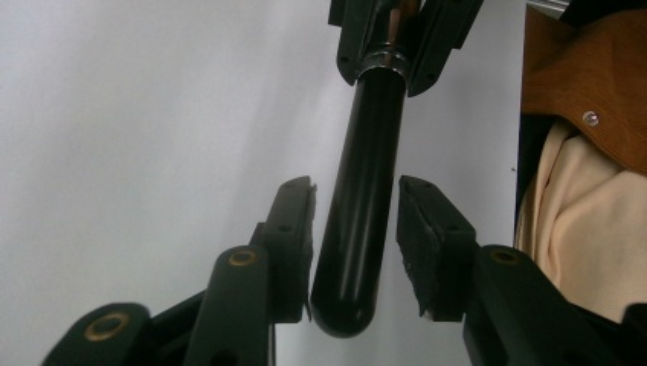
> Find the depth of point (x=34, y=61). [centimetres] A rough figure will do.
Somewhere near 17 cm.
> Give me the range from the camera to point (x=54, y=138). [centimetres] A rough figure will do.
Point (x=54, y=138) sits about 16 cm away.
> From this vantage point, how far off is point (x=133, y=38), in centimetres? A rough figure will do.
It's about 18 cm away.
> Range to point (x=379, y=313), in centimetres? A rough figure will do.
I'd estimate 15 cm.
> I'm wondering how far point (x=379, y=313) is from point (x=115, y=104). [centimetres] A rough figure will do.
Looks like 17 cm.
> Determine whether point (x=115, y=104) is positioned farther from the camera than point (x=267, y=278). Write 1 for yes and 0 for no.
1
